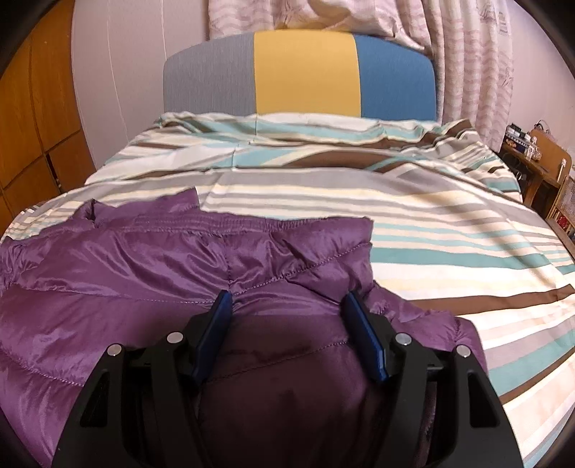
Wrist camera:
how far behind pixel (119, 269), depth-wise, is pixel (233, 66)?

Pixel (233, 66) is more remote from the camera than pixel (119, 269) by 0.475 m.

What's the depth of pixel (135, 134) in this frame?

Relative to the camera, pixel (135, 134) sits at a depth of 1.003 m.

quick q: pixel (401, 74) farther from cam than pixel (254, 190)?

Yes.

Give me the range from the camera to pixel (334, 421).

The range from the camera to pixel (334, 421) is 0.065 m.

